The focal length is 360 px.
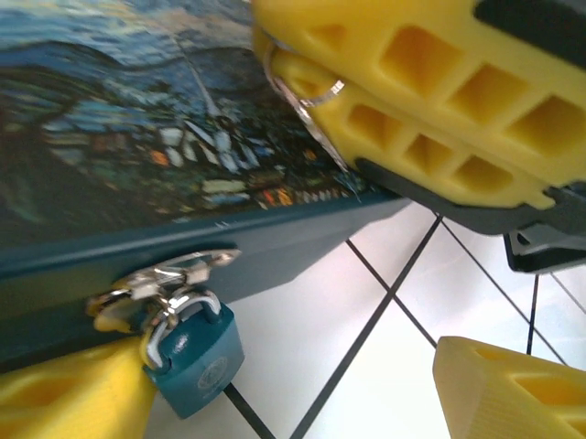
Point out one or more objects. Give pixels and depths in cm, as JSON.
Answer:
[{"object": "padlock", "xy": [188, 352], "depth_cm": 8.1}, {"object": "round stamp", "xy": [212, 375], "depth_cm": 9.2}]

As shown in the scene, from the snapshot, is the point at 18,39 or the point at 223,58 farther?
the point at 223,58

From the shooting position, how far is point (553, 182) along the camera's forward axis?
0.208 ft

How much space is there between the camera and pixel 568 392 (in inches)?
2.71

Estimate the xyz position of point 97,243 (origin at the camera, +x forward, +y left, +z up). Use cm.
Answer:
(4.7, 2.5, -0.3)

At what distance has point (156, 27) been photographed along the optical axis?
0.075 m

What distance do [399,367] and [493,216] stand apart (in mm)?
111

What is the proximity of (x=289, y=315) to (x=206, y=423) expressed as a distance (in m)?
0.052

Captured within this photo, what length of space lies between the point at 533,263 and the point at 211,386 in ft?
0.339

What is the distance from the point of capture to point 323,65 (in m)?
0.063

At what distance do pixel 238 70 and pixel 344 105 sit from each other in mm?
30

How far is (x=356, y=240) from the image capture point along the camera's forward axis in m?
0.198

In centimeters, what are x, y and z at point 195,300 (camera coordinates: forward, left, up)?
(7.5, 2.0, -1.6)

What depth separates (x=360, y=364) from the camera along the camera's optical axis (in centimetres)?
15.6

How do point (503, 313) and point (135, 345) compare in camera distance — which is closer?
point (135, 345)

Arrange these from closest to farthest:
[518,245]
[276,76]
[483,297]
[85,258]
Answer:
[85,258] → [276,76] → [518,245] → [483,297]

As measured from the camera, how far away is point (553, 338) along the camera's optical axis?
26.7cm

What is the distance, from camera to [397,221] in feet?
0.758
